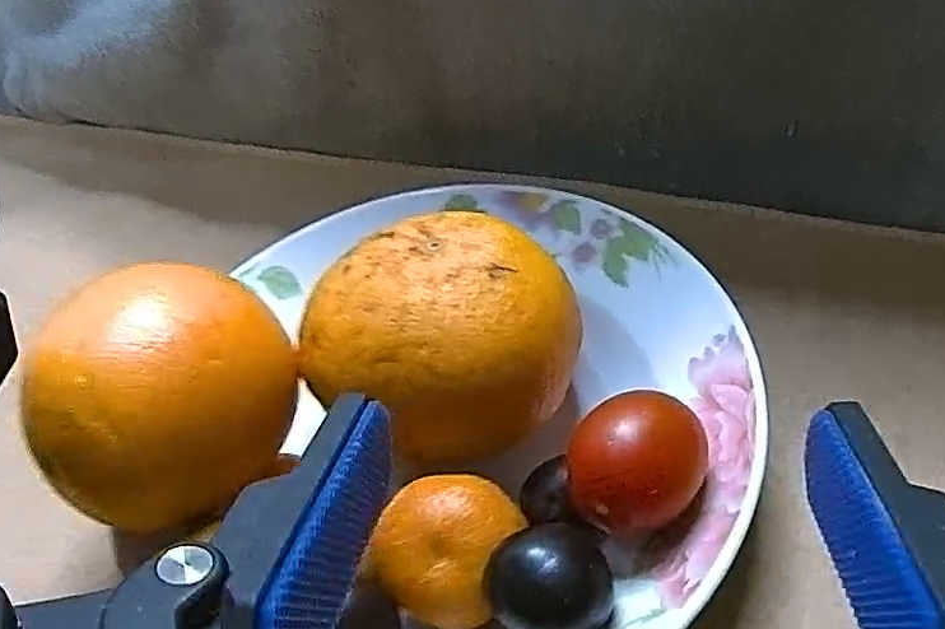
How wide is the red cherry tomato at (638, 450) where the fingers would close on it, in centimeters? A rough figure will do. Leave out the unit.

3

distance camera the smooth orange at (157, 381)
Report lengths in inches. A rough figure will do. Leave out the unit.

6

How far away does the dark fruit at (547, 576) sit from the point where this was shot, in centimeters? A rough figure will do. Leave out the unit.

14

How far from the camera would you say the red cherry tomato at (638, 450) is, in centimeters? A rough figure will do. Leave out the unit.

16

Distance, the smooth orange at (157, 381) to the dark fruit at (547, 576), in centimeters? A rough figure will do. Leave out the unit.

9

